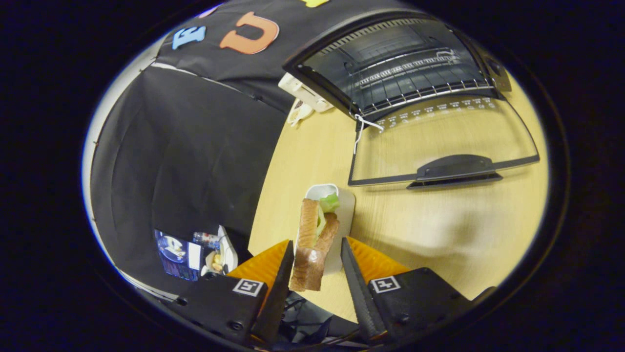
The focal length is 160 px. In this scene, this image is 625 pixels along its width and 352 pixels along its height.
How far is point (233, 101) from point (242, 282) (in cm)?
103.2

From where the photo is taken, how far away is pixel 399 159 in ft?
0.626

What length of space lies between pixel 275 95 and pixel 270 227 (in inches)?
31.80

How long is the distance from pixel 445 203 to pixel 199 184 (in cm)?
107.6

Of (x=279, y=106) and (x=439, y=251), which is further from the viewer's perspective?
(x=279, y=106)

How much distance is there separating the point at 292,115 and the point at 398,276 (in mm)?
585

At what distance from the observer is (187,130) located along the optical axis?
66.5cm

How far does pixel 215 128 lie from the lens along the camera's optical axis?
0.757m

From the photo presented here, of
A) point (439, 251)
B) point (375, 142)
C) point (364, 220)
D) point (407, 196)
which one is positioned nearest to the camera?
point (439, 251)

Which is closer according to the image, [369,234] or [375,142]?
[369,234]

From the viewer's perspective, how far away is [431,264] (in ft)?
0.364

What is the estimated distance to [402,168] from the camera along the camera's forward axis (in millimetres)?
182

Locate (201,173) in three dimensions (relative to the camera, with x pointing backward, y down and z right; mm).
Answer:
(-783, -61, -690)

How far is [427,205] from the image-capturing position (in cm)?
14.6

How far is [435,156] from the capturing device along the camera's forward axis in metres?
0.152

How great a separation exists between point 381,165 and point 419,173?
6.9cm

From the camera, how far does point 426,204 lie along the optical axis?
14.7 centimetres

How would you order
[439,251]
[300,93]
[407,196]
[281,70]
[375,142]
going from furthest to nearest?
[281,70] → [300,93] → [375,142] → [407,196] → [439,251]

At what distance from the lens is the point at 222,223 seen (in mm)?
915

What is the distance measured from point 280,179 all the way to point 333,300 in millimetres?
370

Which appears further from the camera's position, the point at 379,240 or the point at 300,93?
the point at 300,93

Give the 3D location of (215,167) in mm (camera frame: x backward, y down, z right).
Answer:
(-824, -102, -605)

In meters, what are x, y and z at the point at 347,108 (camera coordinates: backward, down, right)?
(-0.218, -0.129, 0.048)
